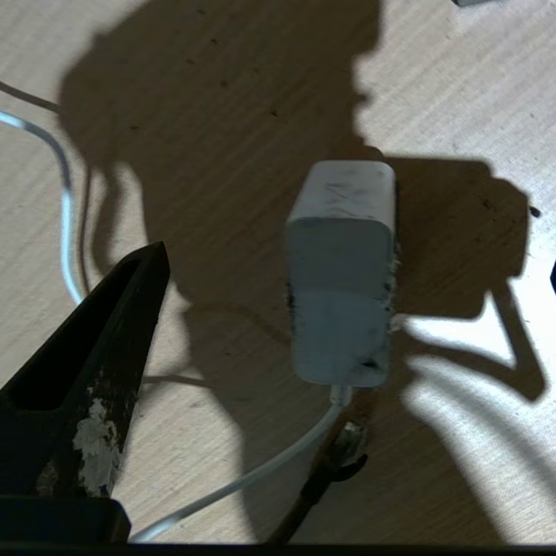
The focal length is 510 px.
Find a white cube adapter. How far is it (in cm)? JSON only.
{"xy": [340, 252], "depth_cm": 12.1}
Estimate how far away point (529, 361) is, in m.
0.178
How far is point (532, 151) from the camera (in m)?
0.162
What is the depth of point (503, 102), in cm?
16.0
